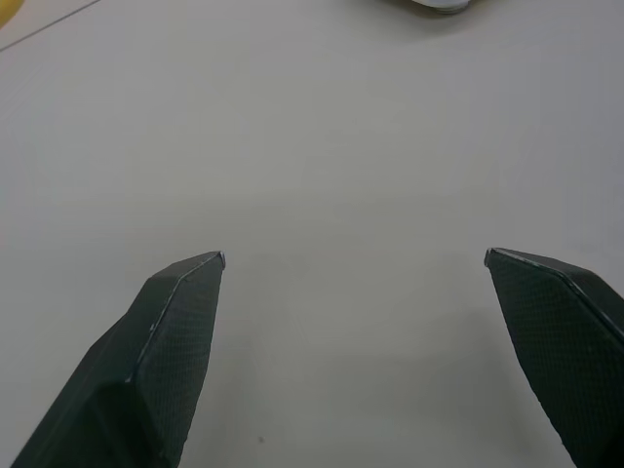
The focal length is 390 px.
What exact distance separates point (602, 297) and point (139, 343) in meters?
0.077

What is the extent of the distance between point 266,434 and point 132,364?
5.6 centimetres

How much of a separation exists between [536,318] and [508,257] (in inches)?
0.68

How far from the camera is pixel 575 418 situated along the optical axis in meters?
0.068

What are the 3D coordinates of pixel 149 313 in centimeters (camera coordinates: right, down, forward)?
(-2.8, 1.3, 6.5)

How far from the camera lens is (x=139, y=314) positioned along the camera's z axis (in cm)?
6.5

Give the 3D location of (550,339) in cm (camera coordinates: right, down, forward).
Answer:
(4.7, 2.1, 7.5)

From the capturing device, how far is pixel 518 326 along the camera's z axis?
0.088 meters

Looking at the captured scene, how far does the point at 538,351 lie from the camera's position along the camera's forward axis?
7.9 cm

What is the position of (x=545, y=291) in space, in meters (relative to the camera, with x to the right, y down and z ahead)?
(0.047, 0.011, 0.076)

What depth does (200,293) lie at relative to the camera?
84 millimetres

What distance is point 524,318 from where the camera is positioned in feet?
0.279

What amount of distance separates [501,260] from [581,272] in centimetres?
2.4

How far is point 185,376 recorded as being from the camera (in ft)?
0.236

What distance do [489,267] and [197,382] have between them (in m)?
0.076

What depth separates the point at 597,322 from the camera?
0.062 m

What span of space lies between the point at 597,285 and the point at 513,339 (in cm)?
2.7

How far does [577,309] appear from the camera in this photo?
66 millimetres
